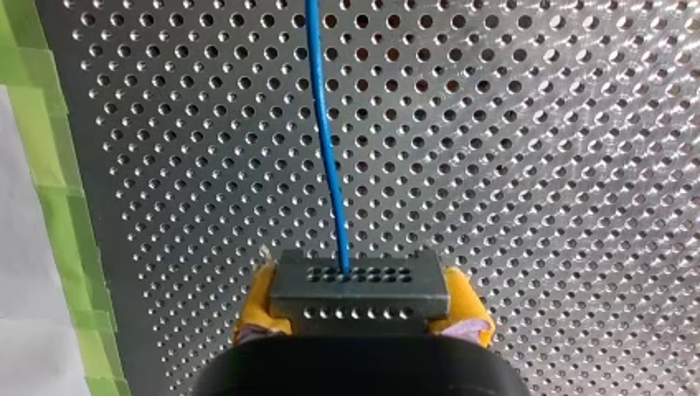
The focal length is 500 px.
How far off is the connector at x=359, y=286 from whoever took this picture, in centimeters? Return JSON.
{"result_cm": 11.6}
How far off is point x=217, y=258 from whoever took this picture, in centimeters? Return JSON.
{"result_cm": 41.7}
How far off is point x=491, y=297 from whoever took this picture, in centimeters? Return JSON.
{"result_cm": 41.6}
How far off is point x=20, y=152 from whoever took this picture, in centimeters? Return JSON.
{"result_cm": 38.2}
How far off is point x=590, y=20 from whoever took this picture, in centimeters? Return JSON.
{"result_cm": 30.4}
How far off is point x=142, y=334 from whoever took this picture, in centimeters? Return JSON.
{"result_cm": 47.0}
